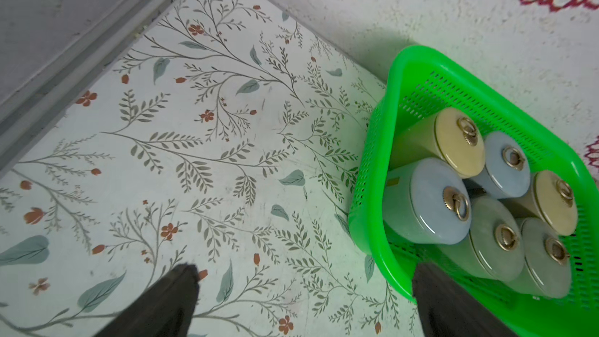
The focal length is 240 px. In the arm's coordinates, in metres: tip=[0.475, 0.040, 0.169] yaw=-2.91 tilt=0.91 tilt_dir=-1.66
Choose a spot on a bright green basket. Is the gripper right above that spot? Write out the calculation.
Bright green basket: at (578, 325)
Spot straight below the gripper: (248, 257)
Gap right in the picture ~ 0.387 m
Gap up in the picture ~ -0.076 m
Picture right, in the arm's axes = (cos(yaw), sin(yaw)) = (cos(-2.91), sin(-2.91)) = (-0.973, -0.230)
Picture up, in the arm's axes = (-sin(yaw), cos(yaw)) = (0.230, -0.973)
Move = gap right * picture right + gap up * picture up = 0.387 * (-0.973, -0.230) + (-0.076) * (0.230, -0.973) = (-0.394, -0.015) m
Goal = tip + move = (0.475, 0.040) + (-0.394, -0.015) = (0.081, 0.025) m
Distance to move = sqrt((-0.394)**2 + (-0.015)**2) = 0.394 m
Lined up (within 0.02 m)? 0.394 >= 0.02, so no
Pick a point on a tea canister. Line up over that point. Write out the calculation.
Tea canister: at (425, 207)
Spot straight below the gripper: (248, 257)
Gap right in the picture ~ 0.141 m
Gap up in the picture ~ 0.039 m
Picture right, in the arm's axes = (cos(yaw), sin(yaw)) = (cos(-2.91), sin(-2.91)) = (-0.973, -0.230)
Picture up, in the arm's axes = (-sin(yaw), cos(yaw)) = (0.230, -0.973)
Move = gap right * picture right + gap up * picture up = 0.141 * (-0.973, -0.230) + 0.039 * (0.230, -0.973) = (-0.128, -0.070) m
Goal = tip + move = (0.475, 0.040) + (-0.128, -0.070) = (0.347, -0.030) m
Distance to move = sqrt((-0.128)**2 + (-0.070)**2) = 0.146 m
Lined up to begin with (within 0.02 m)? 0.146 >= 0.02, so no
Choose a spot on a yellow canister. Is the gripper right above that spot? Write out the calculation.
Yellow canister: at (547, 202)
Spot straight below the gripper: (248, 257)
Gap right in the picture ~ 0.338 m
Gap up in the picture ~ 0.052 m
Picture right, in the arm's axes = (cos(yaw), sin(yaw)) = (cos(-2.91), sin(-2.91)) = (-0.973, -0.230)
Picture up, in the arm's axes = (-sin(yaw), cos(yaw)) = (0.230, -0.973)
Move = gap right * picture right + gap up * picture up = 0.338 * (-0.973, -0.230) + 0.052 * (0.230, -0.973) = (-0.317, -0.128) m
Goal = tip + move = (0.475, 0.040) + (-0.317, -0.128) = (0.158, -0.088) m
Distance to move = sqrt((-0.317)**2 + (-0.128)**2) = 0.342 m
Lined up (within 0.02 m)? 0.342 >= 0.02, so no
